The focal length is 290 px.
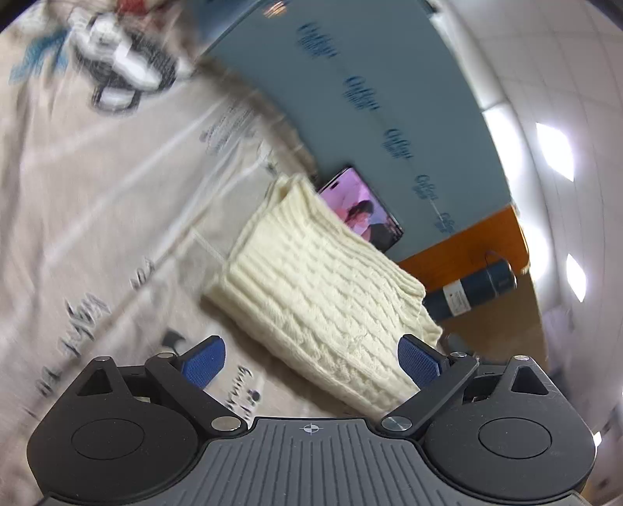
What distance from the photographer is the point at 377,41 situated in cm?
25.2

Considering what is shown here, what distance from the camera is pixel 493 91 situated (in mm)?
2772

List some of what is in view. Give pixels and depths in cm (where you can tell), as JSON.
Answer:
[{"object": "phone", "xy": [361, 210], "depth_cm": 41.2}, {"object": "printed sheet", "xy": [97, 194], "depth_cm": 12.0}, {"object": "cream knitted sweater", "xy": [330, 295]}]

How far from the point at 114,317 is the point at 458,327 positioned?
2.156ft

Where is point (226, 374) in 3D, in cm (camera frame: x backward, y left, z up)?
(-14.1, 4.5, -5.7)

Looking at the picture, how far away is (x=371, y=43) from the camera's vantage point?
0.838 ft

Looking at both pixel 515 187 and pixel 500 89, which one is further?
pixel 515 187

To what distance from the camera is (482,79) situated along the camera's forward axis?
2.72 metres

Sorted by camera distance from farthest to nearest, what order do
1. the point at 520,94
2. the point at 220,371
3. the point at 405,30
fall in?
the point at 520,94 > the point at 405,30 > the point at 220,371

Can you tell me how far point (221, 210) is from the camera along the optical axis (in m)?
0.21

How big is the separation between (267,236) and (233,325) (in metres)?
0.08

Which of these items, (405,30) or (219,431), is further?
(405,30)

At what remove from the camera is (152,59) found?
20.3cm

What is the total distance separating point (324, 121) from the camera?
13.03 inches

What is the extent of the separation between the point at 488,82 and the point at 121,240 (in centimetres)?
428.9

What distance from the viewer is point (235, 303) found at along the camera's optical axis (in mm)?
166

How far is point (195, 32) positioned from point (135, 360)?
363mm

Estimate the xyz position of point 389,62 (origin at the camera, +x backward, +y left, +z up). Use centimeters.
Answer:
(-27.1, -9.1, 24.1)
